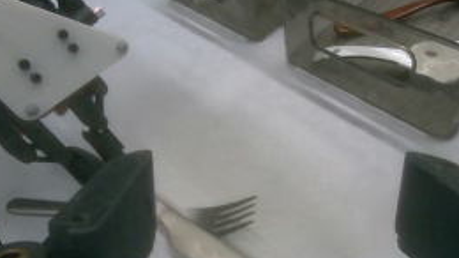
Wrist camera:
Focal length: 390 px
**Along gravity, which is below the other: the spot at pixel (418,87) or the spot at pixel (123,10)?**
the spot at pixel (123,10)

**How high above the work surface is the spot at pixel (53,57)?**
12.7 cm

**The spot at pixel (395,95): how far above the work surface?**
2.2 cm

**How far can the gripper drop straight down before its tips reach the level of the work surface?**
12.5 cm

